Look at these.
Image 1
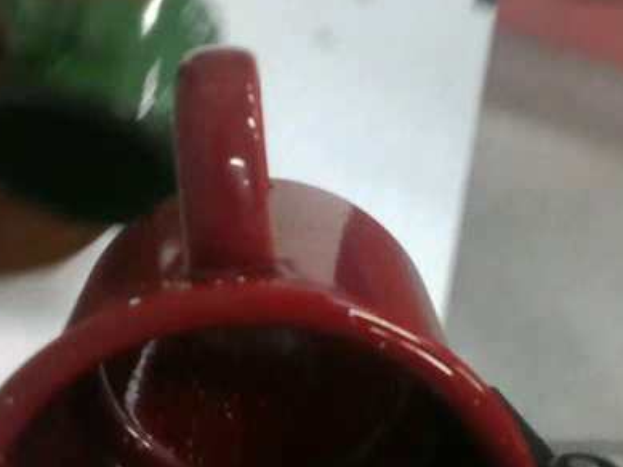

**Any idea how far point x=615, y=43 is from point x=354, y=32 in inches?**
34.1 inches

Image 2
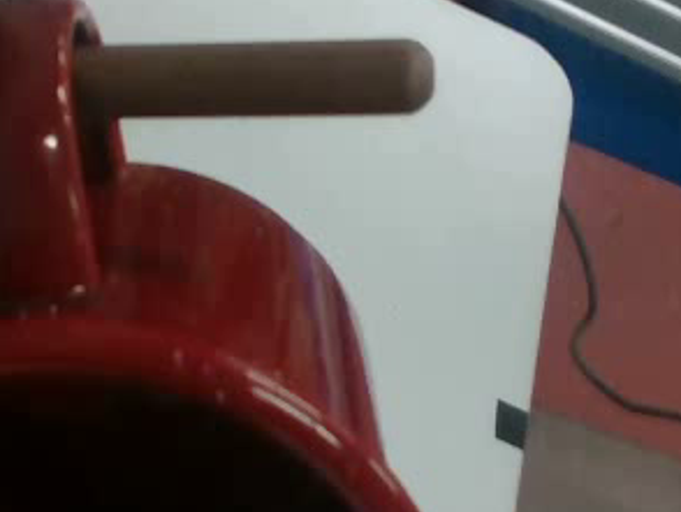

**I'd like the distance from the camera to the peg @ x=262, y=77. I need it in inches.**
6.9 inches

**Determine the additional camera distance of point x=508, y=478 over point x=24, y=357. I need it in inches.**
14.7 inches

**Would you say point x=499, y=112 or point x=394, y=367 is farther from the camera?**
point x=499, y=112

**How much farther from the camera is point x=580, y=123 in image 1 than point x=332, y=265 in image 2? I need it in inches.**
29.0 inches

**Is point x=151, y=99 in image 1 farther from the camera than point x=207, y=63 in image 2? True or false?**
true

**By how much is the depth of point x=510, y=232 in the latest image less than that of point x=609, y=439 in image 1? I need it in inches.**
21.1 inches

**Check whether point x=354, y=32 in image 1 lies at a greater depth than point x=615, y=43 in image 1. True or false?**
false

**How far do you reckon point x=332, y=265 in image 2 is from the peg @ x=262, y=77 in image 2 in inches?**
15.0 inches

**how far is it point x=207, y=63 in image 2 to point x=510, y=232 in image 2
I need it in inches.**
17.2 inches

